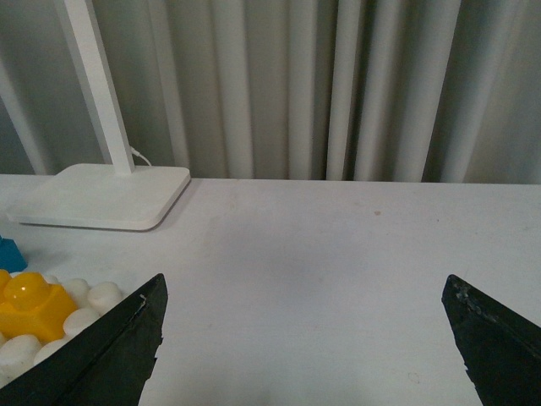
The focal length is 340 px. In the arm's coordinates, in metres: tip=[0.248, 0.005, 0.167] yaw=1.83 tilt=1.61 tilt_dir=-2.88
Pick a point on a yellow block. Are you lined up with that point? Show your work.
Yellow block: at (36, 306)
Where the gripper would land if lowered vertically: below the picture
Gap right in the picture ≈ -0.183 m
Gap up in the picture ≈ 0.102 m
Picture right, in the arm's axes = (cos(yaw), sin(yaw)) = (cos(1.83), sin(1.83)) = (-0.256, 0.967)
Picture up, in the arm's axes = (-sin(yaw), cos(yaw)) = (-0.967, -0.256)
Move = gap right × picture right + gap up × picture up = -0.183 × (-0.256, 0.967) + 0.102 × (-0.967, -0.256) = (-0.052, -0.203) m
Target = tip + move = (0.248, 0.005) + (-0.052, -0.203) = (0.196, -0.198) m
Distance to move = √((-0.052)² + (-0.203)²) = 0.210 m
Lined up (within 0.02 m)? 0.210 ≥ 0.02, so no
